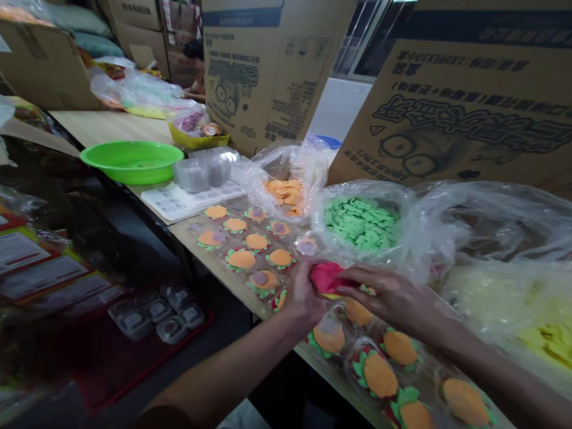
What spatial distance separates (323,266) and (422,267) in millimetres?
291

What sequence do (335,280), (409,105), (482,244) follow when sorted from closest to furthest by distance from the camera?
(335,280) → (409,105) → (482,244)

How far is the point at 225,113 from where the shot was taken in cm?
85.0

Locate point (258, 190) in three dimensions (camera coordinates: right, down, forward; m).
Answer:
(-0.093, -0.105, 0.605)

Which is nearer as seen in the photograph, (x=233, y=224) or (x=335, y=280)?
(x=335, y=280)

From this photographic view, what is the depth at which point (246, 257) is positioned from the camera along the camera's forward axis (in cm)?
42.3

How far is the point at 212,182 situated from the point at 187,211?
16.7cm

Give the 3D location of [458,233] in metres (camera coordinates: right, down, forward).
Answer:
(0.424, 0.062, 0.531)

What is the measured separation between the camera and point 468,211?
0.592 metres

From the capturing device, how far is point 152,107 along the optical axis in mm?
1172

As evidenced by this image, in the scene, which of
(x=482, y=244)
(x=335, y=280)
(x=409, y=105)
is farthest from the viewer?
(x=482, y=244)

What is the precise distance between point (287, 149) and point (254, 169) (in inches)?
5.67

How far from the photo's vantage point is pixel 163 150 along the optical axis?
2.081 ft

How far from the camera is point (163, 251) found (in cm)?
104.6

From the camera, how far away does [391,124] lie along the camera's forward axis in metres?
0.554

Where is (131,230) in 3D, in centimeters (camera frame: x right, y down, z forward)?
(-106.3, 14.4, 115.1)

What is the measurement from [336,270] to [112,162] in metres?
0.866

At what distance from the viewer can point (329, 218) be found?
60.0 cm

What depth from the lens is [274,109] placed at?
2.164 feet

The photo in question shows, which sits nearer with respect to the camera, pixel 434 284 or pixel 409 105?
pixel 409 105

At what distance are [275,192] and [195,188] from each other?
291mm

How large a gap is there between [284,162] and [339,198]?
0.257 meters
